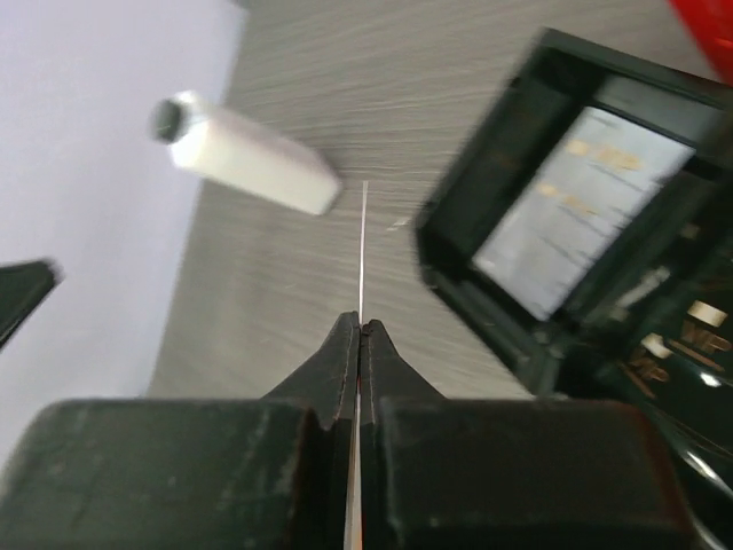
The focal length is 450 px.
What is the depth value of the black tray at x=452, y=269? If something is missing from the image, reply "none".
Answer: The black tray at x=452, y=269 has a depth from the camera of 33.0 cm.
